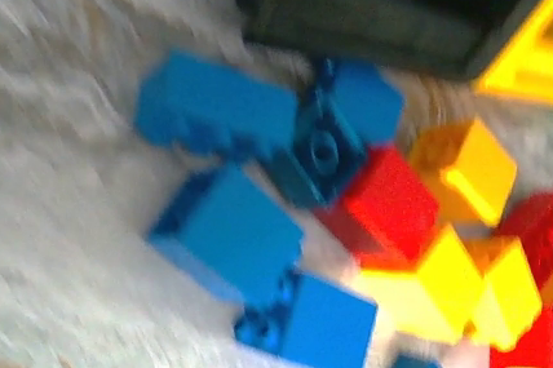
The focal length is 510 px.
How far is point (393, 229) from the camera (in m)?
0.202
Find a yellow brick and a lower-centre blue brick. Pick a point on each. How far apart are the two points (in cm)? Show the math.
Yellow brick: at (461, 163), depth ≈ 22.2 cm
Lower-centre blue brick: at (224, 233), depth ≈ 16.2 cm
Offset across the image ≈ 10.7 cm
Depth offset = 22.2 − 16.2 = 6.0 cm
Straight-line distance = √(offset across the image² + depth offset²) = √(10.7² + 6.0²) = 12.3 cm
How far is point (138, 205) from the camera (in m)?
0.181
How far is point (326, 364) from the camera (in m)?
0.181
